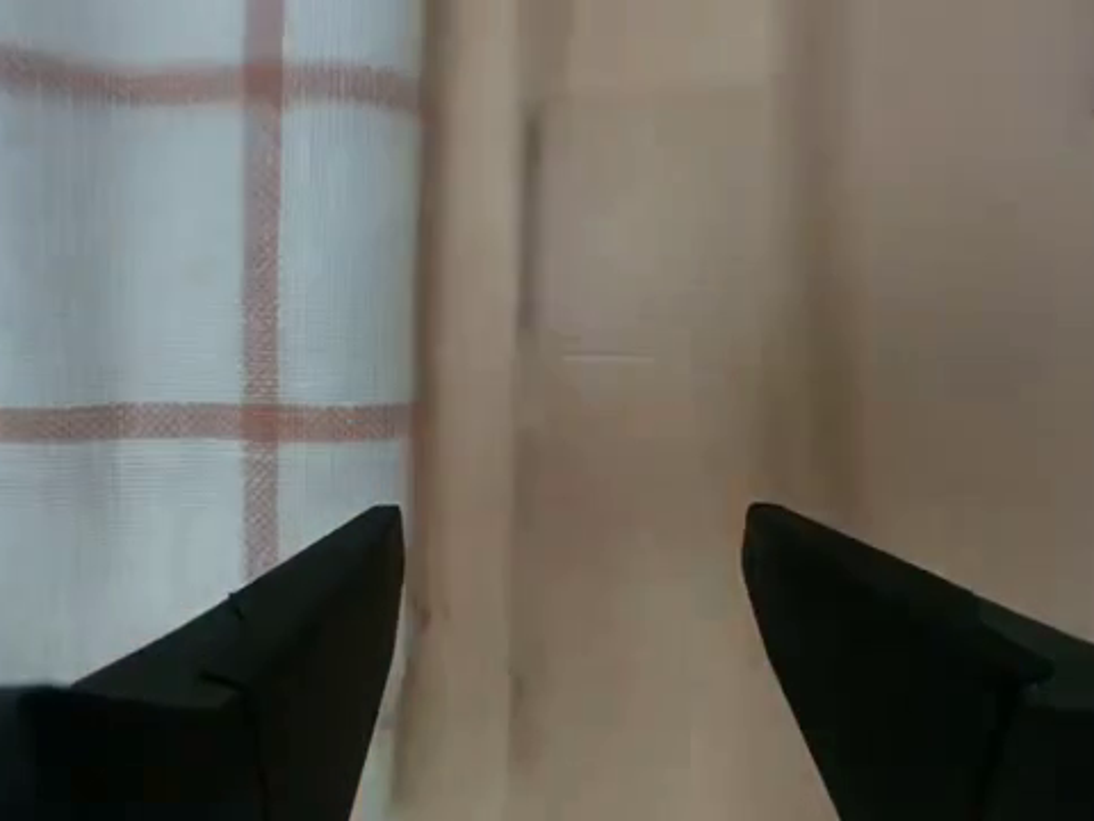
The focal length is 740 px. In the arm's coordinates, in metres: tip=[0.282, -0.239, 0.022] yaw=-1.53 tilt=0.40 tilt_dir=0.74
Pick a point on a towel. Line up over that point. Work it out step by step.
Towel: pixel (99, 343)
Spot straight below the gripper: (611, 512)
Gap right in the picture ~ -0.099 m
Gap up in the picture ~ 0.033 m
Picture right, in the arm's axes = (cos(yaw), sin(yaw)) = (cos(-1.53), sin(-1.53)) = (0.041, -0.999)
Picture up, in the arm's axes = (-sin(yaw), cos(yaw)) = (0.999, 0.041)
Move = gap right * picture right + gap up * picture up = -0.099 * (0.041, -0.999) + 0.033 * (0.999, 0.041) = (0.029, 0.100) m
Goal = tip + move = (0.282, -0.239) + (0.029, 0.100) = (0.311, -0.139) m
Length of the move = sqrt(0.029**2 + 0.100**2) = 0.104 m
Lined up to begin with (within 0.02 m)? 0.104 >= 0.02, so no
